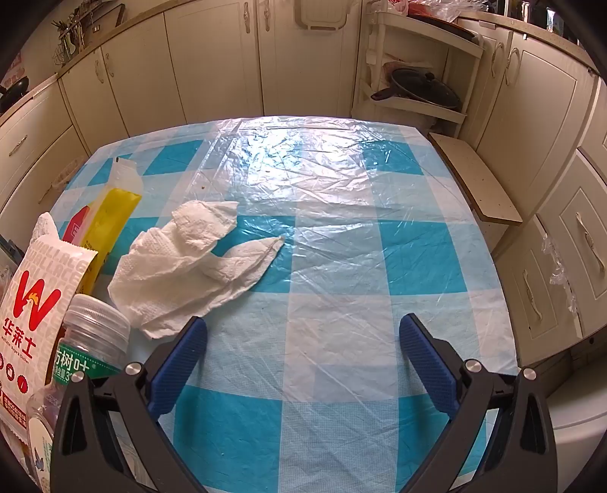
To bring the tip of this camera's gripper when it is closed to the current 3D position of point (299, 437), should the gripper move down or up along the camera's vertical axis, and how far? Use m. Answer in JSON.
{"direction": "down", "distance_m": 0.046}

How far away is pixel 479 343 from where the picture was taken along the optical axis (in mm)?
100

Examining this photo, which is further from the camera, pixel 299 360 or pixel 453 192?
pixel 453 192

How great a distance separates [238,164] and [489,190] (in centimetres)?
60.4

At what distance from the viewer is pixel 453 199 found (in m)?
0.165

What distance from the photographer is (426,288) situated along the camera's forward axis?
0.402 feet

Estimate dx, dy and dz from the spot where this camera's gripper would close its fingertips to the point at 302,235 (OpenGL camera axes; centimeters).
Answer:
(-0.2, 4.8, -1.6)

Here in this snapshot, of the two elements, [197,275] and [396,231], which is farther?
[396,231]

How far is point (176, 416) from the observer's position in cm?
8.3

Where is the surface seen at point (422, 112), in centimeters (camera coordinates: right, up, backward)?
(38.1, 45.7, -57.5)

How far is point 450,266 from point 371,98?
1.919 ft

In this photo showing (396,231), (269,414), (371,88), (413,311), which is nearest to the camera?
(269,414)

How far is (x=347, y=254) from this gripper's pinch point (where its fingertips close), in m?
0.045

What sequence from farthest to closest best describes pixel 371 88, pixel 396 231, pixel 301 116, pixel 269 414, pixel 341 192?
pixel 371 88 > pixel 301 116 > pixel 341 192 > pixel 396 231 > pixel 269 414

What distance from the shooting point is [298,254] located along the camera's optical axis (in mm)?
137

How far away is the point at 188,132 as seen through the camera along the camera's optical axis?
0.233 metres

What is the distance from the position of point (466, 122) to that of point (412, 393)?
0.889 meters

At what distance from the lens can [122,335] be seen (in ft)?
0.285

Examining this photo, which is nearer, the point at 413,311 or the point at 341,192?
the point at 413,311

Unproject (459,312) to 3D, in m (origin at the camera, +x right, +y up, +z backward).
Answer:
(0.092, -0.034, -0.112)

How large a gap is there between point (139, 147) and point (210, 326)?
26.8cm

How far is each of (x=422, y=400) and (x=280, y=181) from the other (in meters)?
0.173

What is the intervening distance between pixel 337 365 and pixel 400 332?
0.036m

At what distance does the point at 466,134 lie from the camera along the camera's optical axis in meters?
0.592

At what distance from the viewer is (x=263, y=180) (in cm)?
17.5

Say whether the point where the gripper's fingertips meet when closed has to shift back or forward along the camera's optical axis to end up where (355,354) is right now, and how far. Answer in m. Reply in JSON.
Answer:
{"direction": "back", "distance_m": 0.025}

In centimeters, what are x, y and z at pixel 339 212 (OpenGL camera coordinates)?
(2.4, 2.9, -15.6)
